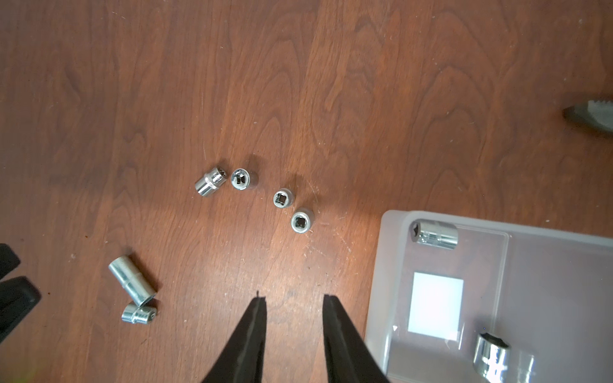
How far ahead of the fingertips, along the approach axis, is the storage box seen at (547, 282)? (in centimeters) A rough figure will do. Write numbers in words. Five centimetres
How far is the storage box seen at (547, 282) laterally from where the fingertips are? (in centimeters) A rough figure will do. Write numbers in words. Nineteen centimetres to the right
